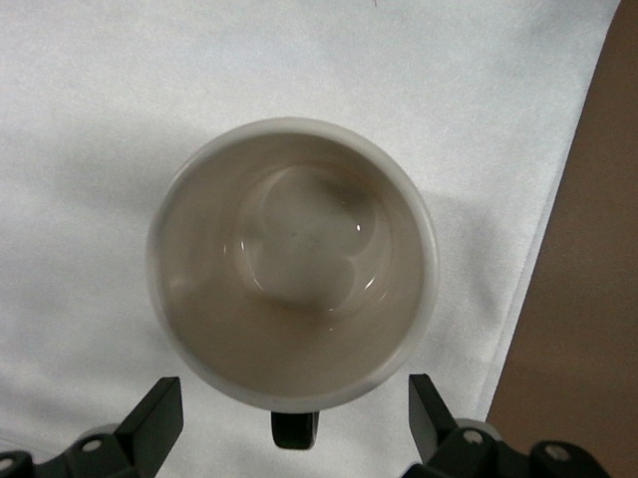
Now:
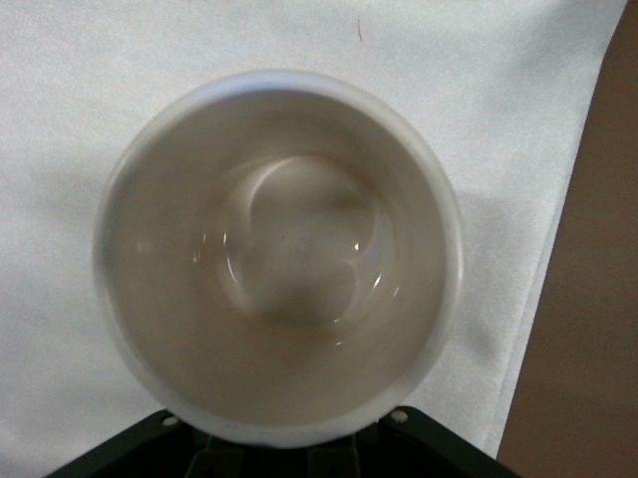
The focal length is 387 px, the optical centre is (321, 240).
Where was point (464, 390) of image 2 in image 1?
[466, 341]
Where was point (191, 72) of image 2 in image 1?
[212, 36]
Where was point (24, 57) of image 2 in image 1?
[49, 21]
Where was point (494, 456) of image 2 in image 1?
[493, 402]
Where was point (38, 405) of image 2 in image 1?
[71, 352]
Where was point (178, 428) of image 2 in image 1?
on the gripper
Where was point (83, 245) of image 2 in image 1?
[109, 204]
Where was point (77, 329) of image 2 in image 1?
[105, 282]
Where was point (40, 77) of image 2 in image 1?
[65, 41]
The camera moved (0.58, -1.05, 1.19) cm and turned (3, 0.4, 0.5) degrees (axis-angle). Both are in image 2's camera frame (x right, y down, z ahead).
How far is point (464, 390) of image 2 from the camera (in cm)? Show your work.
Same point in image 1: (466, 341)
Lens distortion: small
Corrected for the turn = (466, 341) rotated by (-3, -0.4, -0.5) degrees = (466, 361)
Disparity in y = 361 - 390 = -29 px
Pixels from centre = 361 - 240 = 121 px
Depth = (focal length * move down - pixels from centre * move ahead) / disparity = (387 * (-1.05) - 121 * 1.19) / (-29) = (-406.35 - 143.99) / (-29) = -550.34 / (-29) = 19.0 cm
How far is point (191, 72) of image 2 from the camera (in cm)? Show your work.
Same point in image 1: (212, 36)
Lens distortion: small
Corrected for the turn = (212, 36) rotated by (-3, -0.4, -0.5) degrees = (210, 62)
Disparity in x = 210 - 191 = 19 px
Pixels from centre = 210 - 321 = -111 px
Depth = (focal length * move right - pixels from centre * move ahead) / disparity = (387 * 0.58 - (-111) * 1.19) / 19 = (224.46 - (-132.09)) / 19 = 356.55 / 19 = 18.8 cm
